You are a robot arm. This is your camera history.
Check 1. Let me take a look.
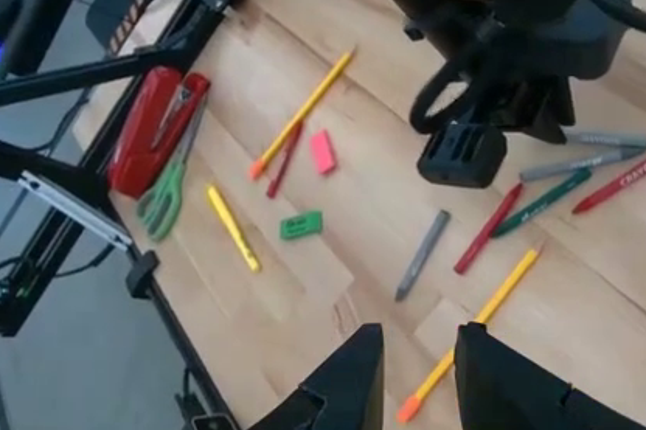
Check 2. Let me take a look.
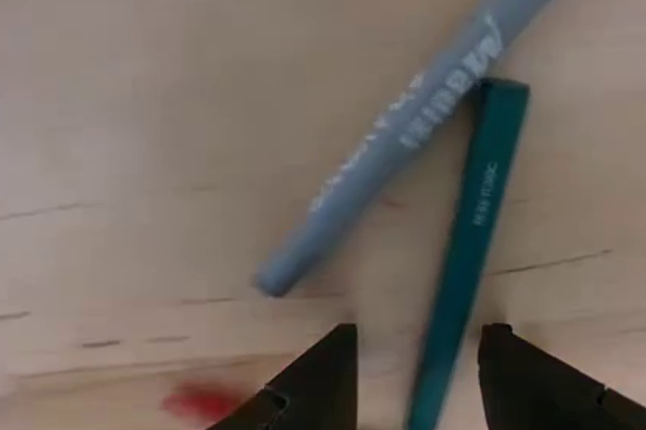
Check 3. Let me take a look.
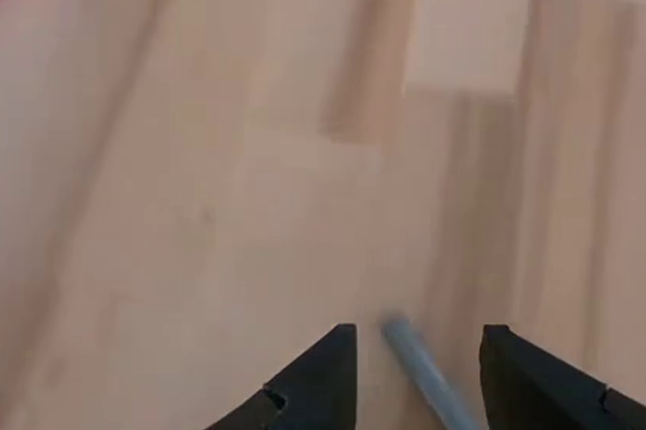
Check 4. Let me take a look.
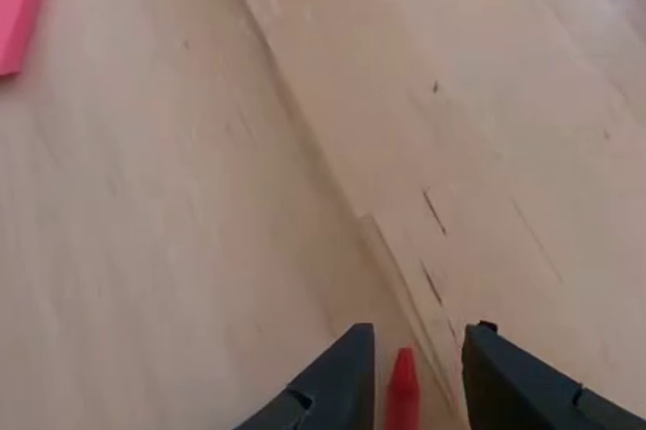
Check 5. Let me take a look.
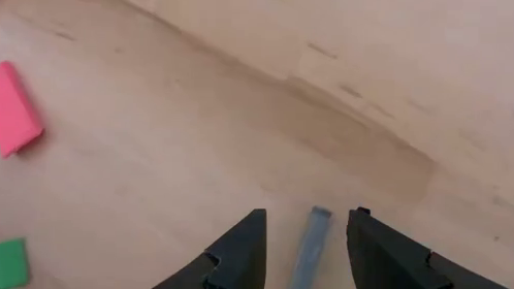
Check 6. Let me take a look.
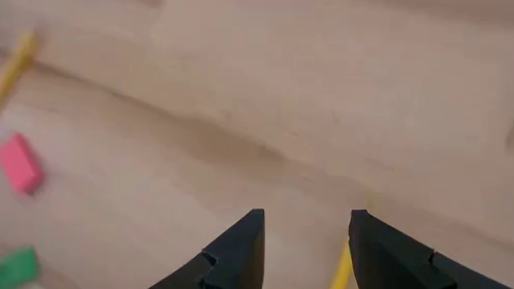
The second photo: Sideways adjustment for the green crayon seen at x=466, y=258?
0.7 cm right to line up with the green crayon seen at x=466, y=258.
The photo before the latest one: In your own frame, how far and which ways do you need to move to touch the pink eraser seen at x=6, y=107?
14.0 cm left, 2.6 cm up and 6.1 cm forward to reach the pink eraser seen at x=6, y=107.
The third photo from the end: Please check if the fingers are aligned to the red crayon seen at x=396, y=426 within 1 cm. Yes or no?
no
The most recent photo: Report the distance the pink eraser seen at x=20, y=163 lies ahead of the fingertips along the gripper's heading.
I'd say 12.6 cm.
